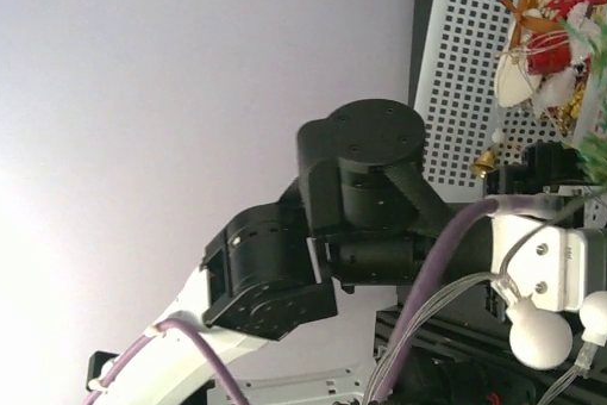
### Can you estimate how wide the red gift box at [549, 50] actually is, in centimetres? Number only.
4.4

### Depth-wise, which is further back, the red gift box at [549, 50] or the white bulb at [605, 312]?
red gift box

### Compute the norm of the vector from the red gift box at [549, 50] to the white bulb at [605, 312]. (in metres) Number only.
0.358

